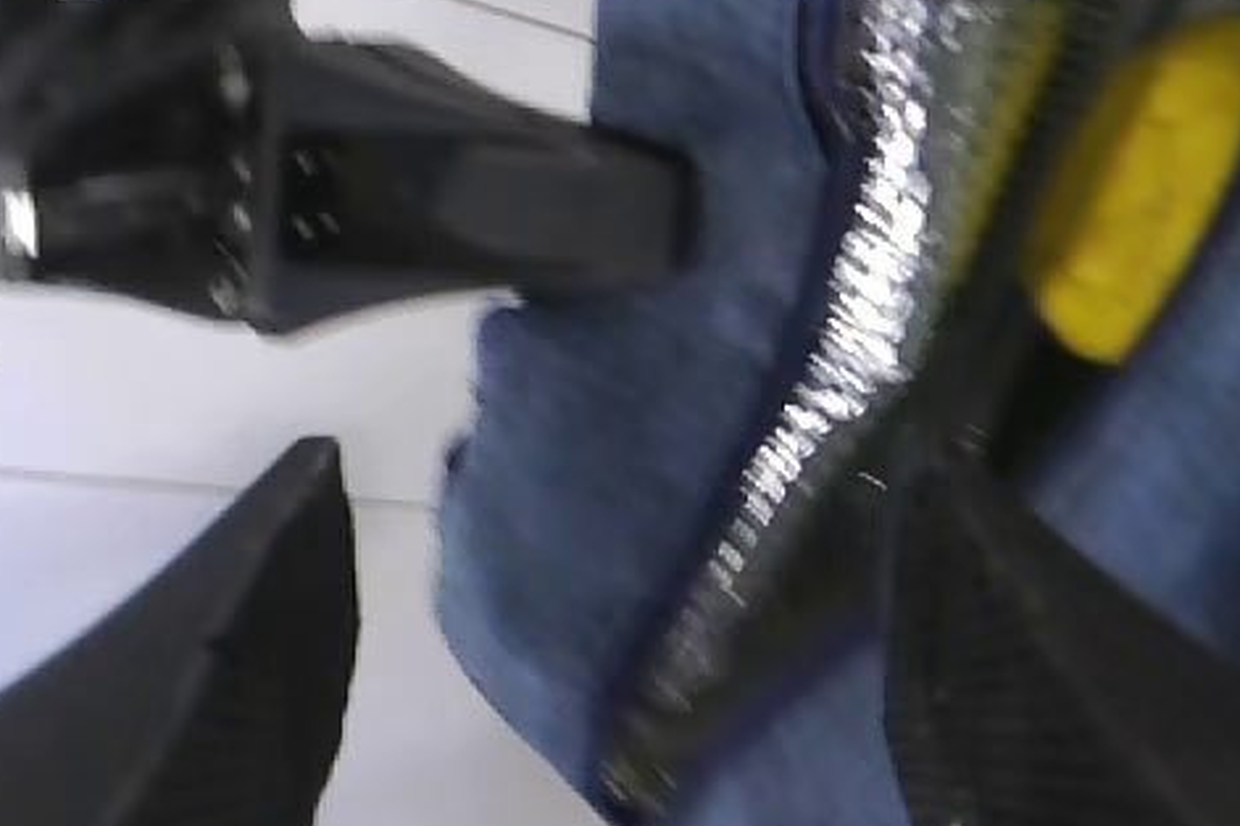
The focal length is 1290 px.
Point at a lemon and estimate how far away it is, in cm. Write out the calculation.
Pixel: (1146, 180)
Edge pixels: (1059, 342), (1221, 17)
Span in the image = sqrt((1221 - 1059)^2 + (342 - 17)^2) = 363 px
Physical span: about 5.8 cm
Distance = focal length * physical span / span in the image = 1290 * 5.8 / 363 = 20.6 cm
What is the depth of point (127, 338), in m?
0.748
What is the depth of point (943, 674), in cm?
10.0
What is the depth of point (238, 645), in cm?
8.8
